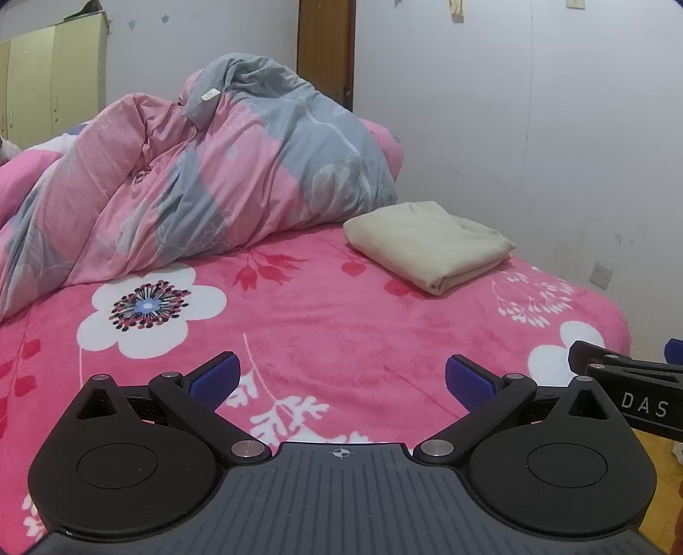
- the surface at column 145, row 146 camera distance (centimeters): 53
- the surface at column 215, row 369 distance from lens (centimeters): 12
- viewer distance to the surface at column 256, row 286 (centimeters): 48
- the surface at column 227, row 315 camera depth (centimeters): 41
- camera-to-surface at column 252, row 230 distance (centimeters): 57
